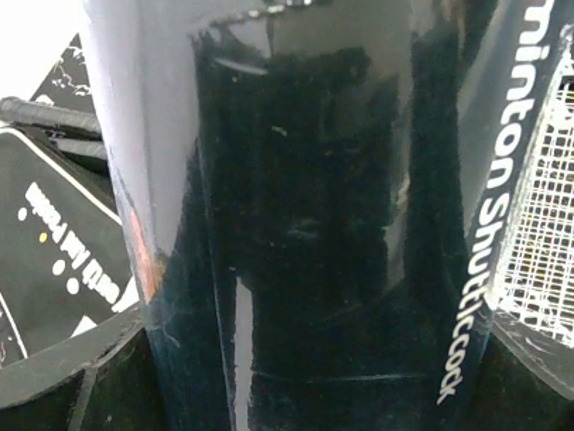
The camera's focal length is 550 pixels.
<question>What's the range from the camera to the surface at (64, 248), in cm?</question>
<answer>Its depth is about 46.1 cm.</answer>
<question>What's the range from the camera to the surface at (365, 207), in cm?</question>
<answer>Its depth is about 7.4 cm.</answer>
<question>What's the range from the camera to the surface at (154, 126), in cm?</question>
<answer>Its depth is about 7.4 cm.</answer>
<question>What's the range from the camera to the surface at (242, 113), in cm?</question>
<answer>Its depth is about 6.9 cm.</answer>
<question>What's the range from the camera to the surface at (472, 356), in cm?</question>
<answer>Its depth is about 9.7 cm.</answer>
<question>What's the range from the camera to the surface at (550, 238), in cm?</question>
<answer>Its depth is about 32.5 cm.</answer>
